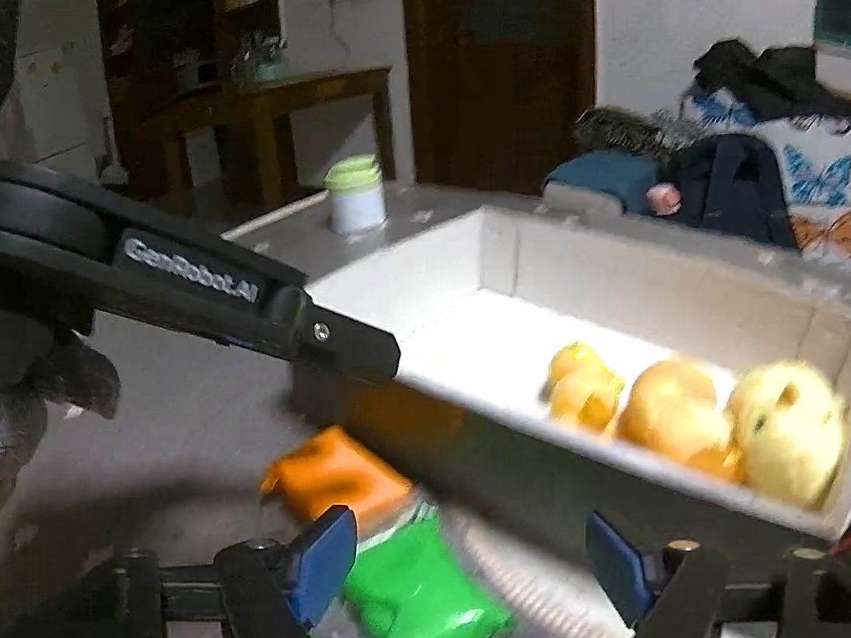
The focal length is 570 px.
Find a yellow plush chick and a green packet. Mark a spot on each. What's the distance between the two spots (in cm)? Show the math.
Yellow plush chick: pixel (584, 396), depth: about 27.3 cm
Green packet: pixel (425, 615), depth: about 19.3 cm
Offset across the image: about 10.4 cm
Depth offset = 27.3 - 19.3 = 8.0 cm
Straight-line distance = sqrt(offset across the image^2 + depth offset^2) = sqrt(10.4^2 + 8.0^2) = 13.1 cm
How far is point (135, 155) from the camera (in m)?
3.60
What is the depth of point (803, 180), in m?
1.30
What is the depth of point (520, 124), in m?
2.29
